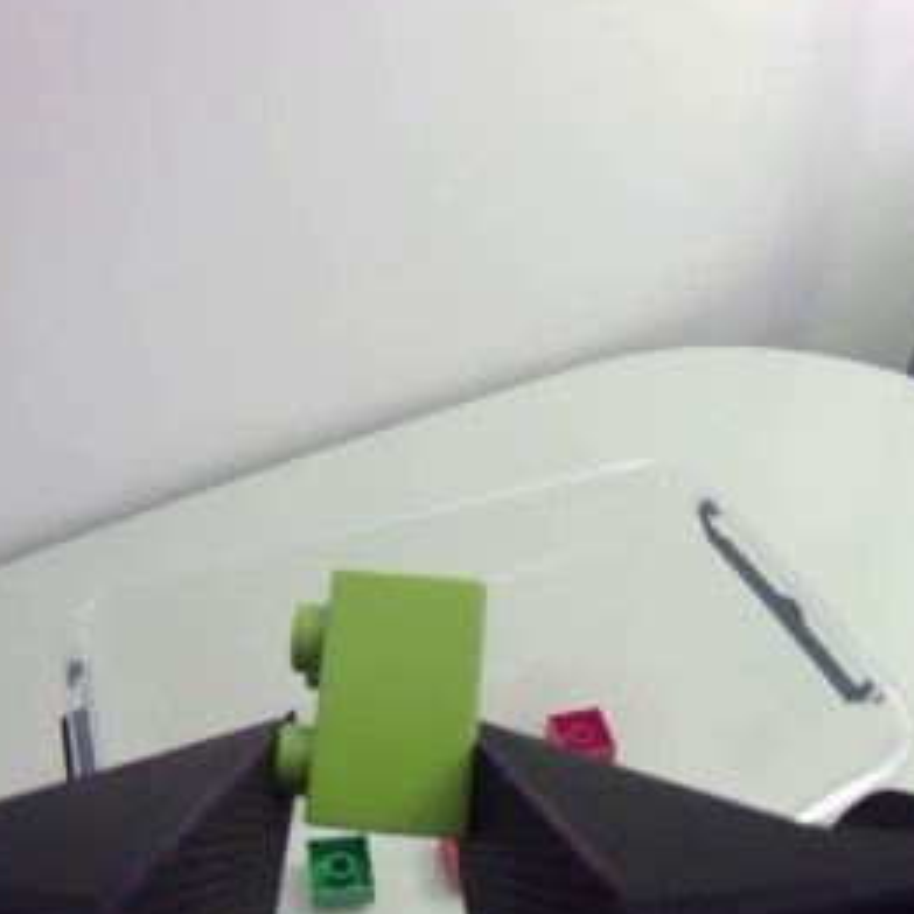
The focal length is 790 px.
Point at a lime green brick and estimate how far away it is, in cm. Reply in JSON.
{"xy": [400, 695], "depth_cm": 9.3}
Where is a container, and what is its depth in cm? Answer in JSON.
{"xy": [793, 621], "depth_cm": 29.7}
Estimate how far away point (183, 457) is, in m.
0.612
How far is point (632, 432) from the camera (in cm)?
67.7
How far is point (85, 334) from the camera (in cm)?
51.2
